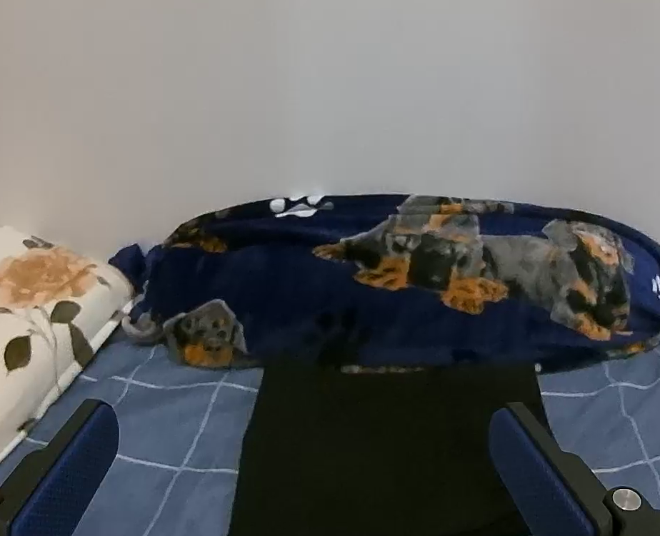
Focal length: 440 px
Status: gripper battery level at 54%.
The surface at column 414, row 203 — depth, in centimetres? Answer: 60.2cm
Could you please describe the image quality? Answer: Slightly soft, with dim indoor lighting.
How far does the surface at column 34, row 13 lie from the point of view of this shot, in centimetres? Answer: 51.6cm
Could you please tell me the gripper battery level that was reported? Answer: The reported gripper battery level is 54%.
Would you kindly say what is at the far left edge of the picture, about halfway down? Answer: It looks like a cream pillow with a floral pattern.
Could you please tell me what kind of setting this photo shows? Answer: It shows a bed placed against a plain wall.
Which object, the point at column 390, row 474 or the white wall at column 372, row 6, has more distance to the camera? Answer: the white wall
